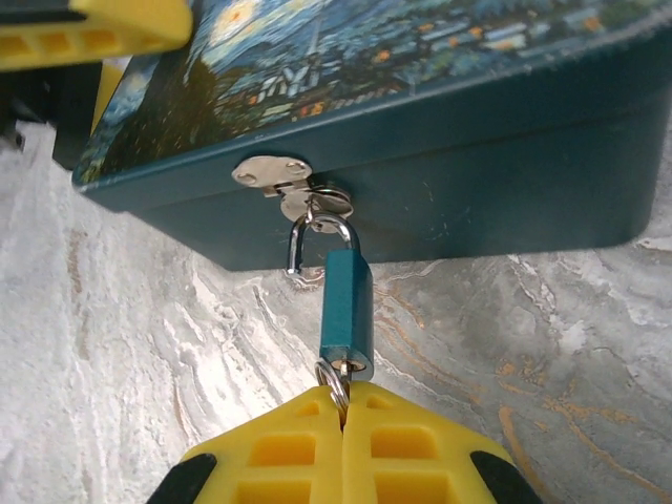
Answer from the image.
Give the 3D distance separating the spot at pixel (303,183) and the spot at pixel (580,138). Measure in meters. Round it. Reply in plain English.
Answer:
Looks like 0.06 metres.
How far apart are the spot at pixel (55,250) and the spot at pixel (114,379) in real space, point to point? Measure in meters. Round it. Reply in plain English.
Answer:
Estimated: 0.15 metres.
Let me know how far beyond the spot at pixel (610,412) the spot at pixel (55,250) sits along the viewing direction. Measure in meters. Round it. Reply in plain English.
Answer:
Just about 0.20 metres.
